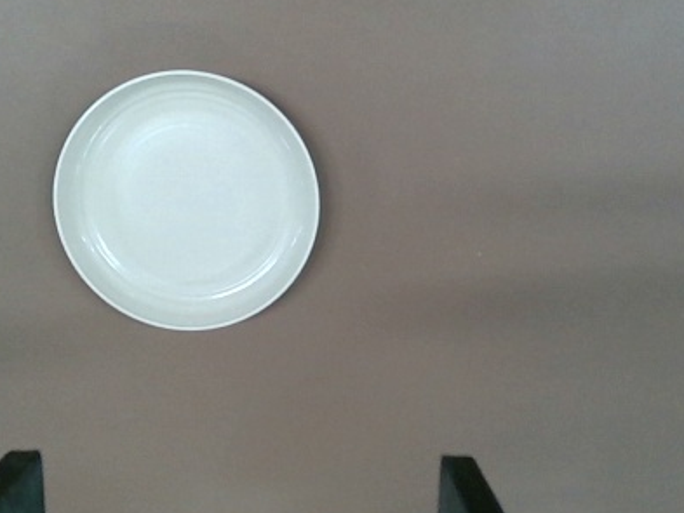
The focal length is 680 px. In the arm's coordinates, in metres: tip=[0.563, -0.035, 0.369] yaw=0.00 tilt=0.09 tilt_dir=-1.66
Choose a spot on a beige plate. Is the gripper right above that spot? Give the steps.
Beige plate: pixel (187, 199)
Spot straight below the gripper: (276, 205)
Gap right in the image ≈ -0.069 m
Gap up in the image ≈ 0.006 m
Image right, in the arm's axes = (cos(yaw), sin(yaw)) = (cos(0.00), sin(0.00)) = (1.000, 0.000)
Image up, in the arm's axes = (-sin(yaw), cos(yaw)) = (0.000, 1.000)
Move = gap right × image right + gap up × image up = -0.069 × (1.000, 0.000) + 0.006 × (0.000, 1.000) = (-0.069, 0.006) m
Goal = tip + move = (0.563, -0.035) + (-0.069, 0.006) = (0.494, -0.029) m
Length of the move = √((-0.069)² + 0.006²) = 0.069 m
Lined up (within 0.02 m)? 0.069 ≥ 0.02, so no
